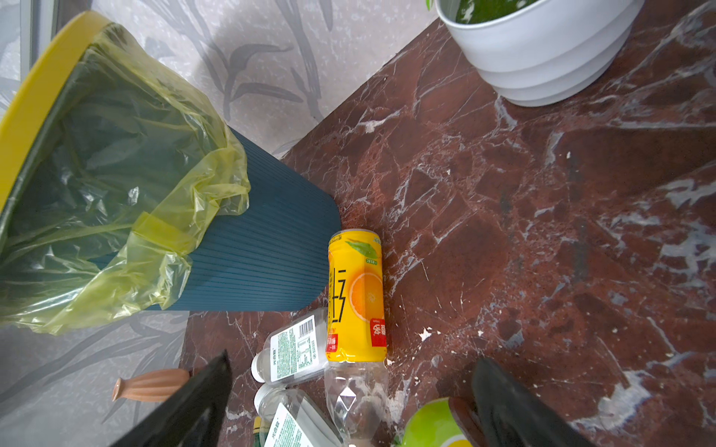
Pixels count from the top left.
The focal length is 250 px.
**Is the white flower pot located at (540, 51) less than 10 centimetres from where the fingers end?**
nope

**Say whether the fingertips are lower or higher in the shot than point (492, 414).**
The fingertips are higher in the shot.

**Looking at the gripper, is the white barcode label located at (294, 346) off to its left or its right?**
Looks like left.

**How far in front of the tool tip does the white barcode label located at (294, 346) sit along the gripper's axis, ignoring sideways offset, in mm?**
Approximately 156 millimetres.

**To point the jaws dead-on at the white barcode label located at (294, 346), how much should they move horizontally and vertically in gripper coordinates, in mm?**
It's 65 millimetres left and 180 millimetres down.

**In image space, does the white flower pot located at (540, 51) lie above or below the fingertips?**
In the photo, the white flower pot located at (540, 51) is above the fingertips.

